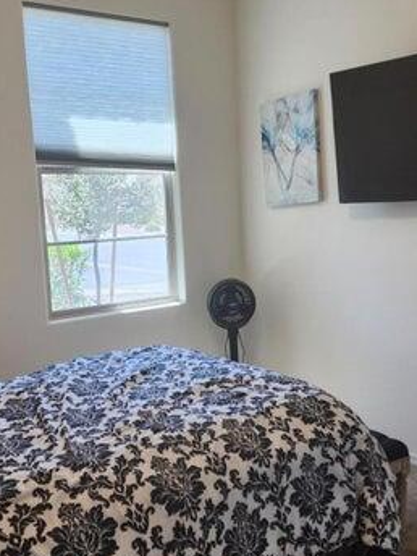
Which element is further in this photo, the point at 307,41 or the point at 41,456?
the point at 307,41

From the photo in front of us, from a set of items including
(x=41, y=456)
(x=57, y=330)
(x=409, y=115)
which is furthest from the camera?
(x=57, y=330)

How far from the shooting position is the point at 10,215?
3243 millimetres

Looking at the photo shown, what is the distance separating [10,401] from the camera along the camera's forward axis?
2427mm

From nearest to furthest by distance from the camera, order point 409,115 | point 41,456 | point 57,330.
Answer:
point 41,456
point 409,115
point 57,330

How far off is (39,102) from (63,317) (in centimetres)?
114

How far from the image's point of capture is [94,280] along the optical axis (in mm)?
3603

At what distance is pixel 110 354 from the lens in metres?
3.03

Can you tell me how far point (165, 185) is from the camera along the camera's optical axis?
12.6 ft

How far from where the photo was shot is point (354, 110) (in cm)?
315

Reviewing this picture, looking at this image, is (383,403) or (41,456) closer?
(41,456)

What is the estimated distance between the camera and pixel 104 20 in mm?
3501

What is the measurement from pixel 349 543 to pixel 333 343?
64.9 inches

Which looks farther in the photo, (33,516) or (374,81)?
(374,81)

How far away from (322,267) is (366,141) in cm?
82

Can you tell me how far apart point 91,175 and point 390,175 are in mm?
1619

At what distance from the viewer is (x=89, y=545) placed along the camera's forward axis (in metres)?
1.58

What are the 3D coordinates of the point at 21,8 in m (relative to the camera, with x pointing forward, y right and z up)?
(3.22, -0.93, 1.34)

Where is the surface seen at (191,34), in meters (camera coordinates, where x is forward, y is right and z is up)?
(3.82, -0.10, 1.45)

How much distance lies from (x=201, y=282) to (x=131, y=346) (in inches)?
24.1

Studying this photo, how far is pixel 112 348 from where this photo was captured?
3.62 metres

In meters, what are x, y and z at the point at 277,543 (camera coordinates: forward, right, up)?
(1.89, 0.21, -0.81)

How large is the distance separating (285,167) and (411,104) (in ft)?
3.27
